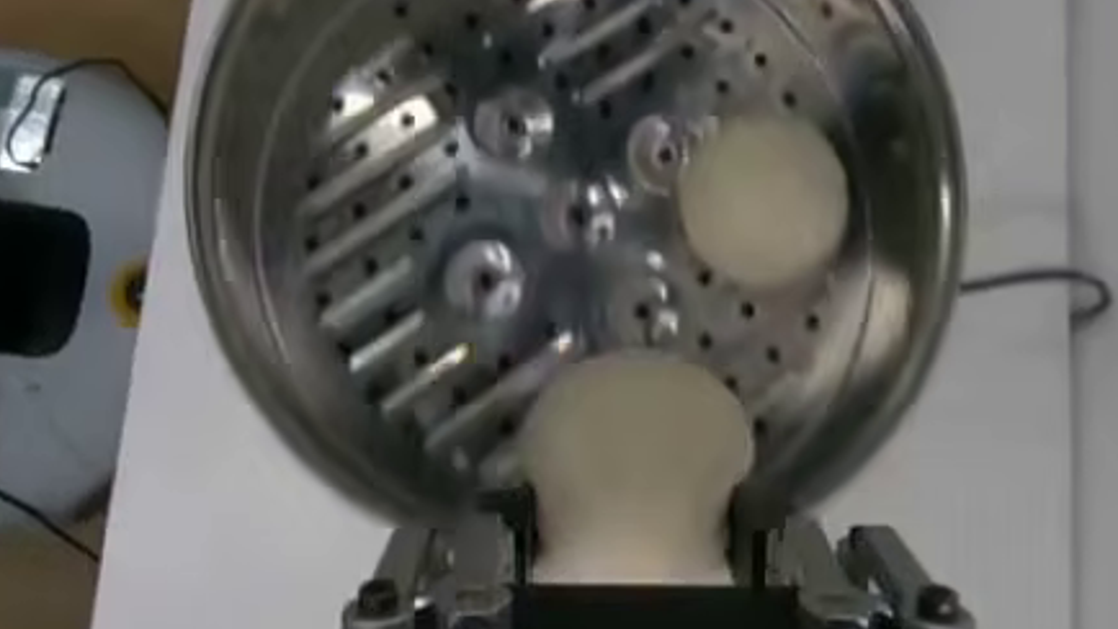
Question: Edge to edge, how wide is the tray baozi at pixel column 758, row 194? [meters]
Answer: 0.073 meters

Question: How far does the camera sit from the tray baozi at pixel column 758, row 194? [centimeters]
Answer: 36.0 centimeters

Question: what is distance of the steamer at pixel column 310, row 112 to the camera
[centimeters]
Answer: 37.9 centimeters

